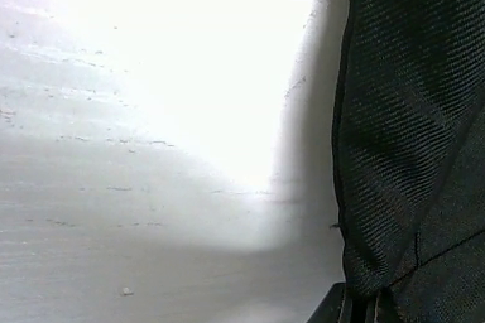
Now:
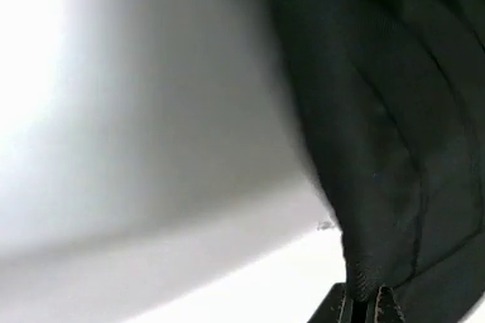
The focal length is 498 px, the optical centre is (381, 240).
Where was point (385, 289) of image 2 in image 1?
on the gripper
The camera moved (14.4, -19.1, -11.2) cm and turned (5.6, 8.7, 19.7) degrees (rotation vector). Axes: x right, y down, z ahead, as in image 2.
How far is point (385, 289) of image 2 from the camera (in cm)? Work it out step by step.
In image 1: it moves with the camera, so can't triangulate
Depth by eye ≈ 13.8 cm
